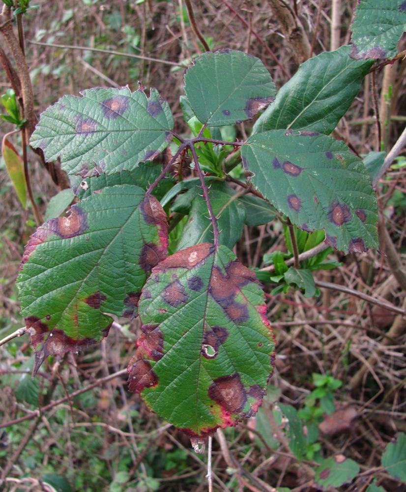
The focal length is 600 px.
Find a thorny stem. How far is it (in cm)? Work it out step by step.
Location: (205, 194)
Edges: (191, 144), (217, 245)
Size in the image = sqrt((217 - 191)^2 + (245 - 144)^2) = 104 px
Actual size: about 3.9 cm
Depth = focal length * actual size / size in the image = 600 * 3.9 / 104 = 22.5 cm
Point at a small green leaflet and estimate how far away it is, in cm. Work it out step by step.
Location: (203, 340)
Edges: (201, 438), (204, 243)
Size in the image = sqrt((204 - 201)^2 + (438 - 243)^2) = 195 px
Actual size: about 6.9 cm
Depth = focal length * actual size / size in the image = 600 * 6.9 / 195 = 21.2 cm
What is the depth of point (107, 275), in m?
0.225
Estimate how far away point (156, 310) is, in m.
0.214
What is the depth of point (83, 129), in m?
0.234
